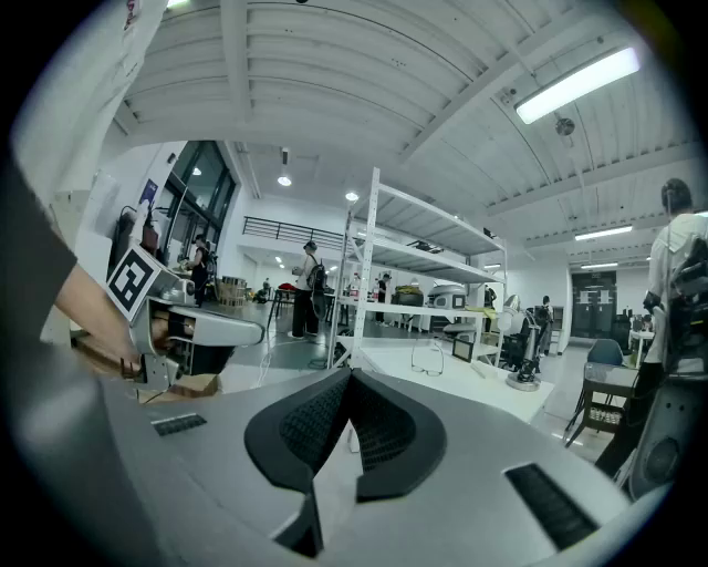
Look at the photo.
Which one is deeper in the image, the spot at pixel x=394, y=295 or the spot at pixel x=449, y=381?
[A] the spot at pixel x=449, y=381 [B] the spot at pixel x=394, y=295
[B] the spot at pixel x=394, y=295
distance camera the spot at pixel x=258, y=367
[A] 2.1 m [B] 3.3 m [C] 1.3 m [D] 5.1 m
[C] 1.3 m
i need the depth for the spot at pixel x=283, y=153
[A] 5.7 m [B] 12.2 m [C] 8.3 m [D] 3.9 m
[D] 3.9 m
